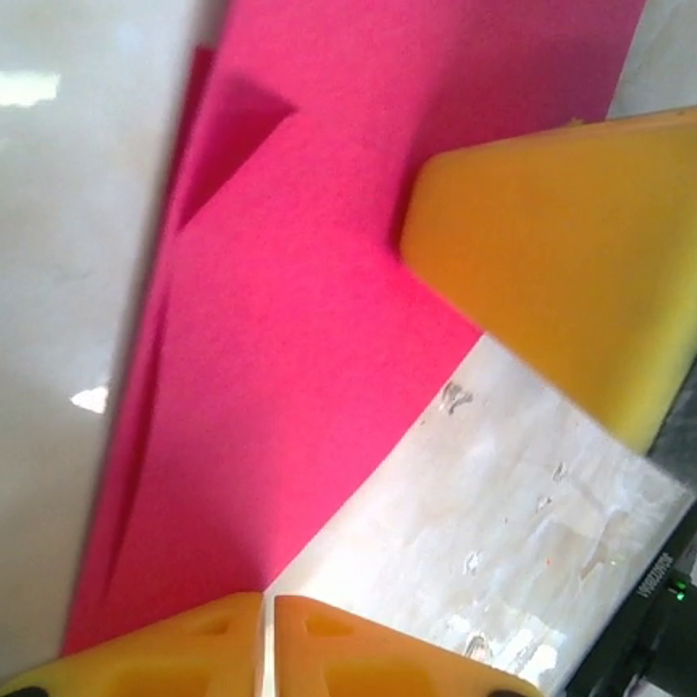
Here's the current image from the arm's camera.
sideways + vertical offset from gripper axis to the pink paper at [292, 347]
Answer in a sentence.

The move is 0.3 centimetres to the right and 4.2 centimetres up.

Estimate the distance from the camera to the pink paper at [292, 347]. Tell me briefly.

8.1 centimetres.

